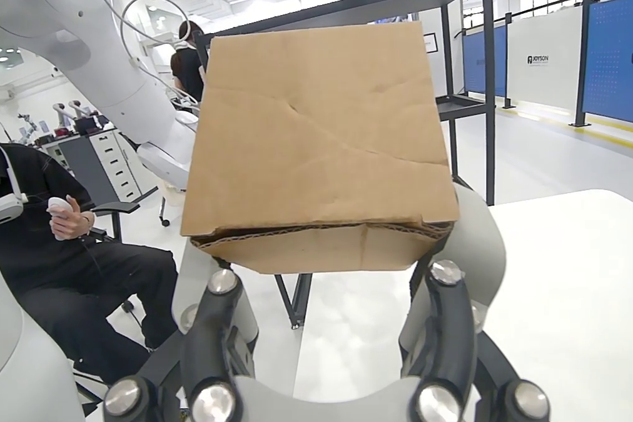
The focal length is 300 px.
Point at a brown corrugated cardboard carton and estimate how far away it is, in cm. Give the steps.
Pixel: (317, 133)
Edges: (192, 156), (445, 144)
Size in the image = √((445 − 192)² + (156 − 144)²) = 253 px
Actual size ≈ 7.7 cm
Depth = focal length × actual size / size in the image = 300 × 7.7 / 253 = 9.1 cm
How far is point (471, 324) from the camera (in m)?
0.073
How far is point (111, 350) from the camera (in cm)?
72.2
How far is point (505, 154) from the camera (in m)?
2.330
